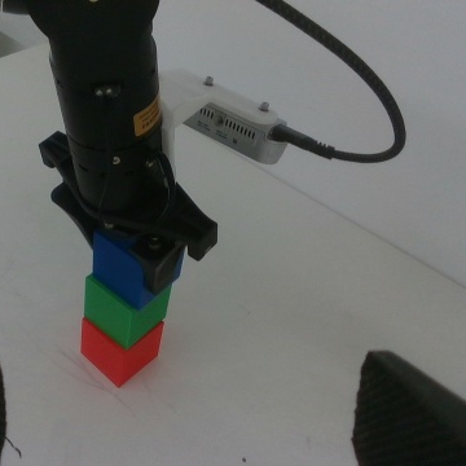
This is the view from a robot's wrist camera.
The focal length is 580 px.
Q: Need to align with the white box at column 237, row 127: what's my horizontal and vertical correction? In cm, please. Round it.
A: 5 right, then 0 up
Q: What's the remaining forward stroke to the white box at column 237, row 127? In cm, please. Round it. Just the number.
A: 27
